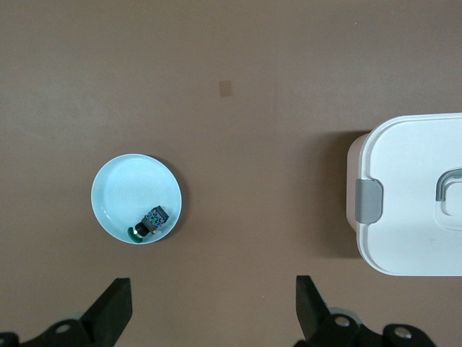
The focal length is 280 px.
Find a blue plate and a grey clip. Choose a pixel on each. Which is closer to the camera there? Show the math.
Blue plate: at (119, 194), depth ~ 57.4 cm
Grey clip: at (369, 204), depth ~ 39.7 cm
Compare the depths: 39.7 < 57.4
Closer: grey clip
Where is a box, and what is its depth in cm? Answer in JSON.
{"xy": [412, 194], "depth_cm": 39.3}
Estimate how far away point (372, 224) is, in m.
0.402
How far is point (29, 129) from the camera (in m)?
0.569
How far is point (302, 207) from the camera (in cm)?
56.2
